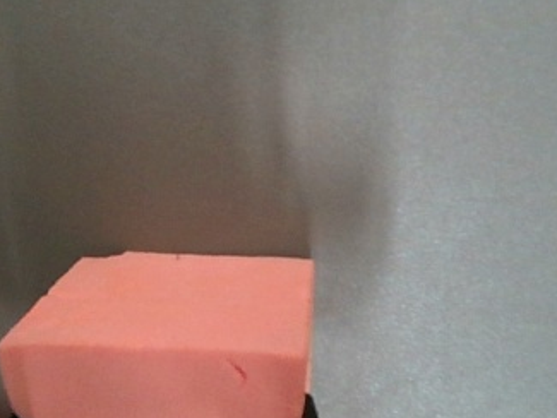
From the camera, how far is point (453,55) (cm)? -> 16.6 cm or so.
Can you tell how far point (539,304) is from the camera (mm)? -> 182 mm, roughly.
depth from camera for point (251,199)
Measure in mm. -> Depth: 175 mm.
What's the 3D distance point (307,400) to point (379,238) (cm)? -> Best guess: 4.6 cm.
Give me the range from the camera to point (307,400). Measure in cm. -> 15.7 cm.
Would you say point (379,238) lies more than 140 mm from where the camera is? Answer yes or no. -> yes
